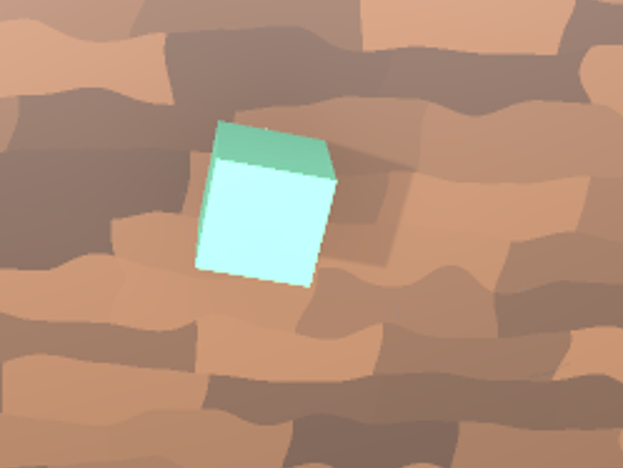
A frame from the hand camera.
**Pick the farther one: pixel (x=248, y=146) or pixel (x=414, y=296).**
pixel (x=414, y=296)

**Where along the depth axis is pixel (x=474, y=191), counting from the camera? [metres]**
around 0.274 metres

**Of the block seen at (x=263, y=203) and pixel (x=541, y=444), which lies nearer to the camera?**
the block seen at (x=263, y=203)

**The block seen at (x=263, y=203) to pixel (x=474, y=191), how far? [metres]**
around 0.072 metres

